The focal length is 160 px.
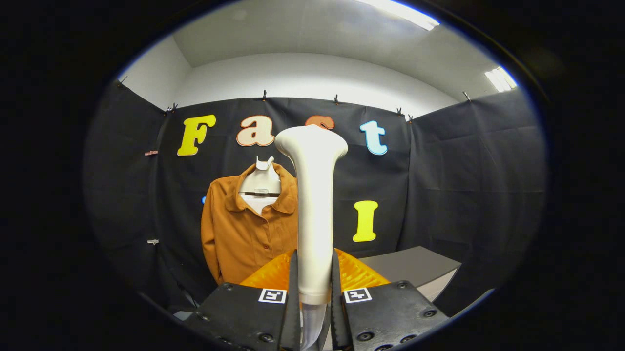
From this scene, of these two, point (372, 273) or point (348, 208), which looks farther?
point (348, 208)

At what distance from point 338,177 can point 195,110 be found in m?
1.18

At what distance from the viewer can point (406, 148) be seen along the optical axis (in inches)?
40.63

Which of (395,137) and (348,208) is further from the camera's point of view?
(395,137)

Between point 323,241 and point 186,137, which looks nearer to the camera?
point 323,241

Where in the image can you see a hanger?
(261,183)

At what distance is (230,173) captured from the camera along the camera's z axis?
0.82 metres

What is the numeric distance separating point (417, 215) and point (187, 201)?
1.52 m

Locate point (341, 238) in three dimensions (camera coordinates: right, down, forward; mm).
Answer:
(151, 395, 918)

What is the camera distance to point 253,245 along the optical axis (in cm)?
44.0

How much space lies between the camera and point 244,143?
854mm

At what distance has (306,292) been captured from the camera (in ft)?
0.32

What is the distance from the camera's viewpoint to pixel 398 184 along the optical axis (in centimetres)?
102.2

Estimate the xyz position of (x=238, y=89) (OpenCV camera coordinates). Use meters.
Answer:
(-0.601, -0.812, 0.915)

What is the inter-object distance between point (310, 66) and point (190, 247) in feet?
6.14

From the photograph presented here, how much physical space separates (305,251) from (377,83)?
5.430 ft

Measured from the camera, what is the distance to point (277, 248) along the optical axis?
449 millimetres

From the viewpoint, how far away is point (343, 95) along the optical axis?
105.2 cm
